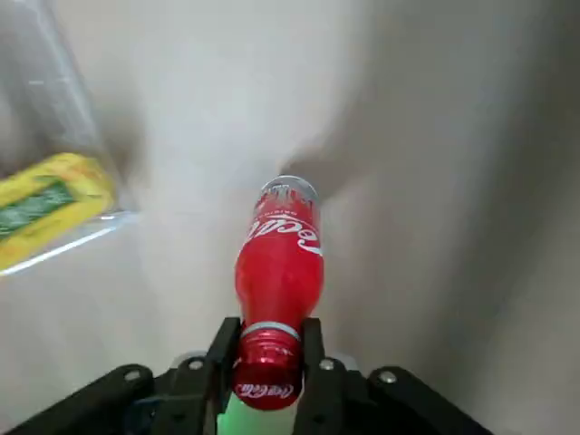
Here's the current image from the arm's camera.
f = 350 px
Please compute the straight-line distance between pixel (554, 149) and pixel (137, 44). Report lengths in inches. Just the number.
14.1
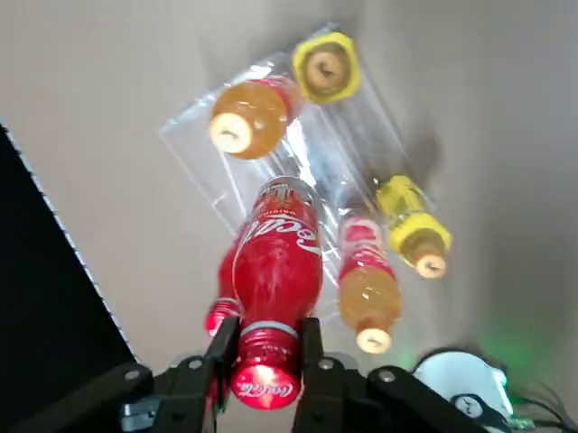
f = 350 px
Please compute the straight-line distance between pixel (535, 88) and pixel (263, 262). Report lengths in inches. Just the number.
19.6
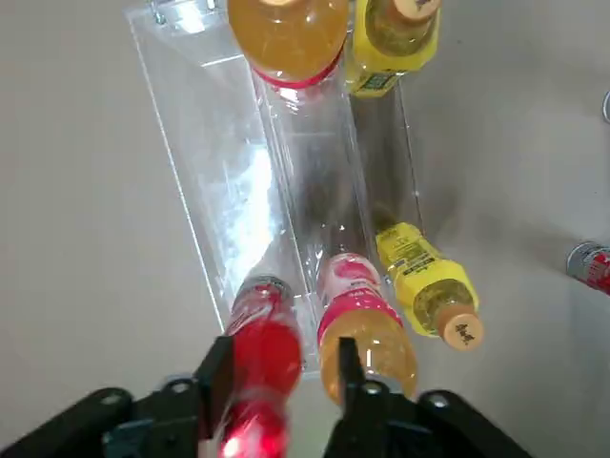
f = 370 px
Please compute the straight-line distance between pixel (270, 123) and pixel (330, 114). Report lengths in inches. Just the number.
2.8
